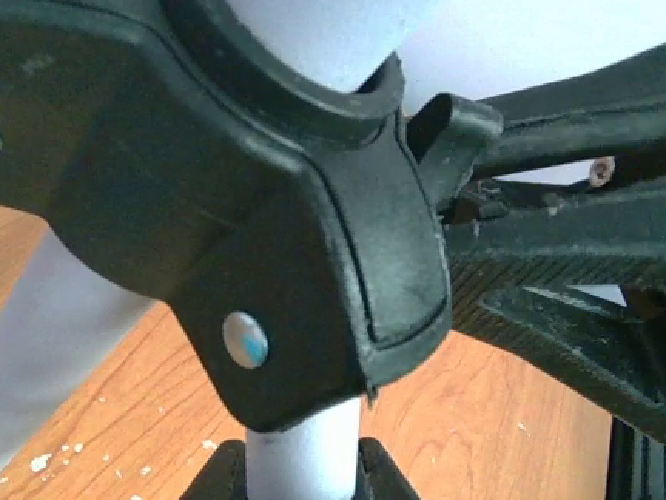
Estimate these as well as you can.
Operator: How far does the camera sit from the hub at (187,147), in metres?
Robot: 0.053 metres
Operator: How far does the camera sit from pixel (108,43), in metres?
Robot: 0.050 metres
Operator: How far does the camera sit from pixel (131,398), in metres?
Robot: 0.275 metres
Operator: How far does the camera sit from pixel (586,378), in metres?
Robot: 0.104 metres
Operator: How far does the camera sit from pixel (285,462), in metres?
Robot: 0.065 metres
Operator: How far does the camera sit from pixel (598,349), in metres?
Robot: 0.104 metres
